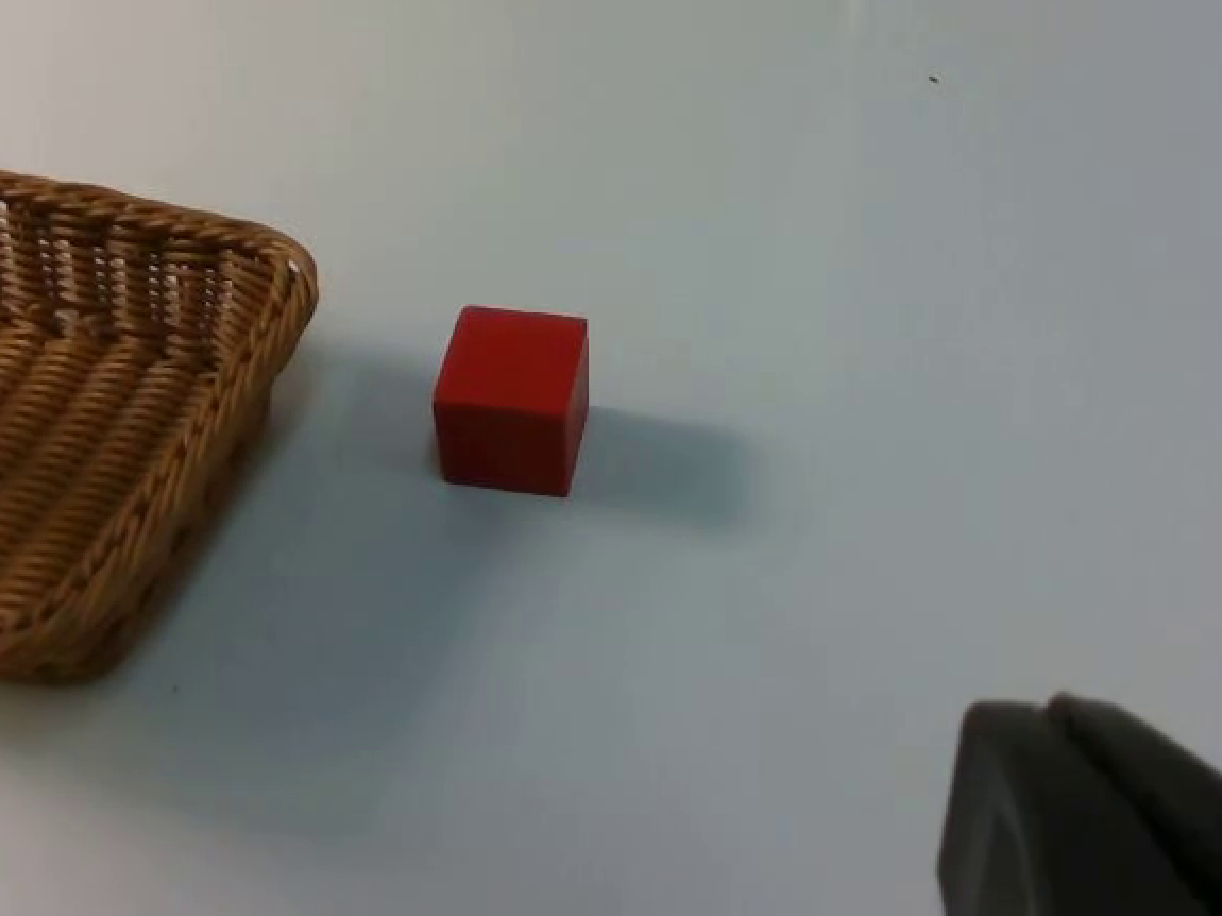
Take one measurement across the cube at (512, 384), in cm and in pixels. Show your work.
Real size: about 6.9 cm
Edges: (500, 490), (522, 311)
Size in pixels = sqrt((522 - 500)^2 + (490 - 311)^2) = 180 px
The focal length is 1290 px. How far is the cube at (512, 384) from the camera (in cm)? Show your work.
Depth = focal length * real size / size in pixels = 1290 * 6.9 / 180 = 49.5 cm
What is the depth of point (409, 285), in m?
0.57
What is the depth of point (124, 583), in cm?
41.8
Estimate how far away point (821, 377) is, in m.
0.53
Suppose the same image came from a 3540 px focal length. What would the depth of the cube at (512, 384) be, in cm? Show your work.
Depth = focal length * real size / size in pixels = 3540 * 6.9 / 180 = 135.7 cm
